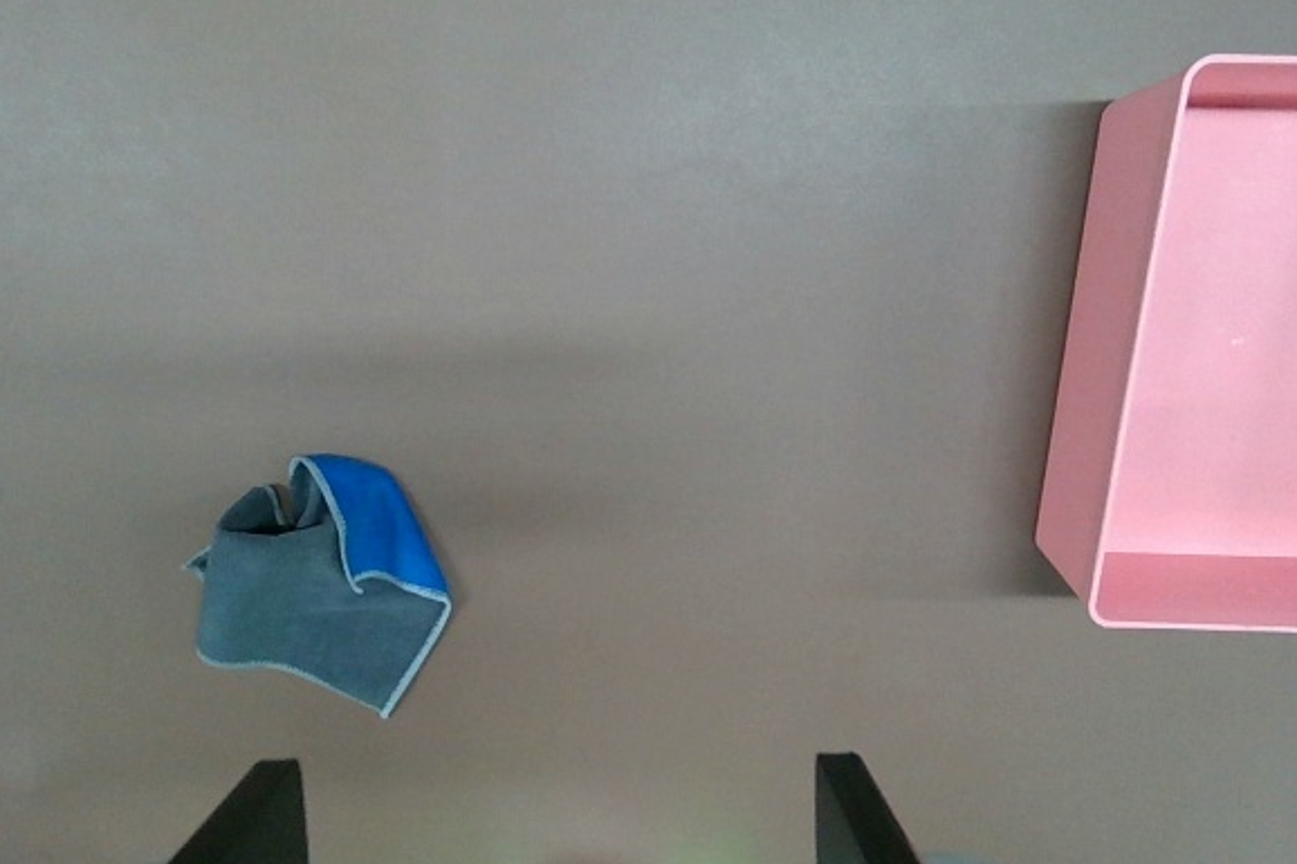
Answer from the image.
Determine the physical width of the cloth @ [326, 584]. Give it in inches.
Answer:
6.6in
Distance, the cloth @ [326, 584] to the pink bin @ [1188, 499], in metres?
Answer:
0.609m
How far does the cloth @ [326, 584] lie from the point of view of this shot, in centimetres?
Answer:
61.5cm
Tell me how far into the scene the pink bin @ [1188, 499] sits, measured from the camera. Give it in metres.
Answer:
0.603m
